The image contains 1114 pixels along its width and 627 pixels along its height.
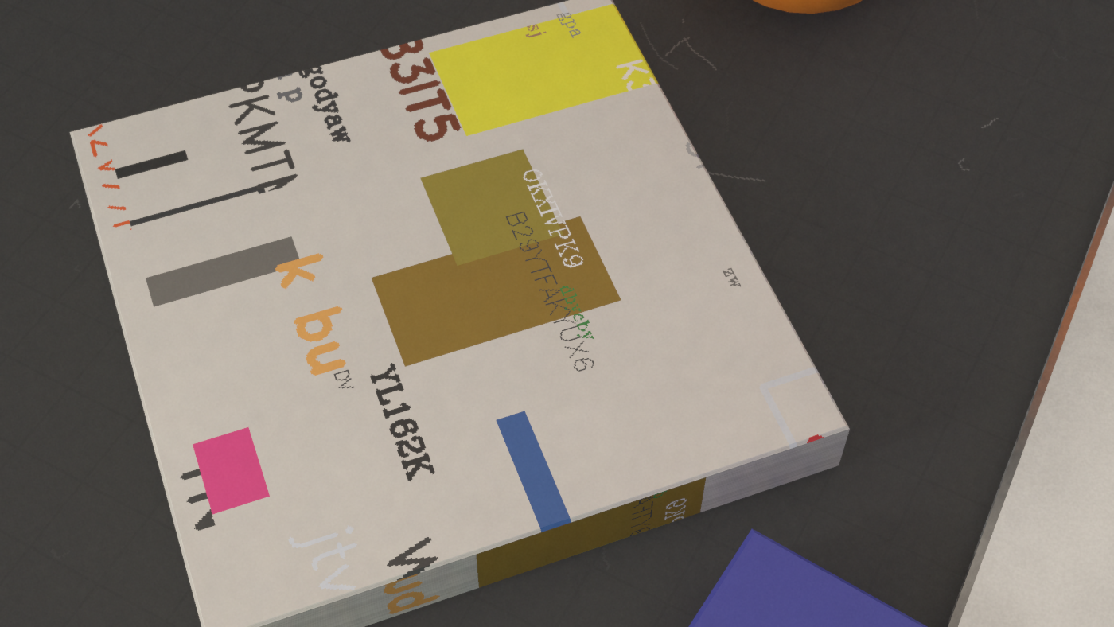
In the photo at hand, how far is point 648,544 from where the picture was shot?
0.404 m

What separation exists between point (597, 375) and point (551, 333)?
0.69 inches

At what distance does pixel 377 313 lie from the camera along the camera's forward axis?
419mm

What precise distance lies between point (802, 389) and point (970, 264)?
0.263 feet

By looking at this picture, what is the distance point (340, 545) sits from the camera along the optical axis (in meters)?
0.381

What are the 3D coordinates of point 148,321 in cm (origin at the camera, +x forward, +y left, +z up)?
(41.8, 10.7, -0.2)

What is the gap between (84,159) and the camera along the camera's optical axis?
44.9cm

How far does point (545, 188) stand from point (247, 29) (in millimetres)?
126

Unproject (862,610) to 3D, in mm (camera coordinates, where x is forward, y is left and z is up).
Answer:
(368, -70, -68)

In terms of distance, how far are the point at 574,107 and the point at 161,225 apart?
0.121 meters

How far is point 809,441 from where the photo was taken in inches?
15.70

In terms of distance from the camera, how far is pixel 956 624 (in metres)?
0.380

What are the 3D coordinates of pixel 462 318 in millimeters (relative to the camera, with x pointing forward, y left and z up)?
(419, 25, -1)

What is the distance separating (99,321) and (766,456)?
18.7cm

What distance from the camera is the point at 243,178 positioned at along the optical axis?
0.445 metres

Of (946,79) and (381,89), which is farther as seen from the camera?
(946,79)

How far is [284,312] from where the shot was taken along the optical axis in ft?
1.376

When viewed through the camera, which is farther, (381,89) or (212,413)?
(381,89)

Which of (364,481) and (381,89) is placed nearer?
(364,481)

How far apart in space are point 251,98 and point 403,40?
2.44 inches

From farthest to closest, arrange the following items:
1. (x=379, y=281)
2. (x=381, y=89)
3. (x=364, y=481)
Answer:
1. (x=381, y=89)
2. (x=379, y=281)
3. (x=364, y=481)

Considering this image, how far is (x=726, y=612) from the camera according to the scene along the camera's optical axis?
1.205ft

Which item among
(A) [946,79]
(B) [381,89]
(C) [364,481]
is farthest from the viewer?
(A) [946,79]
